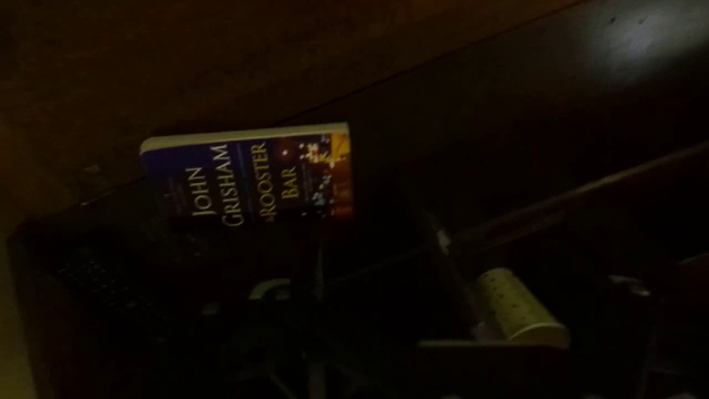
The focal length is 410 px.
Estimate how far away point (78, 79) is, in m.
0.360
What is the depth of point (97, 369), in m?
0.433
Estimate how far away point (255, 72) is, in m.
0.377
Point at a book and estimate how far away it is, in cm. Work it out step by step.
Pixel: (242, 178)
Edges: (152, 185), (350, 170)
Span in the image = √((350 − 152)² + (185 − 170)²) = 199 px
True span ≈ 19.0 cm
Distance = focal length × true span / span in the image = 410 × 19.0 / 199 = 39.1 cm
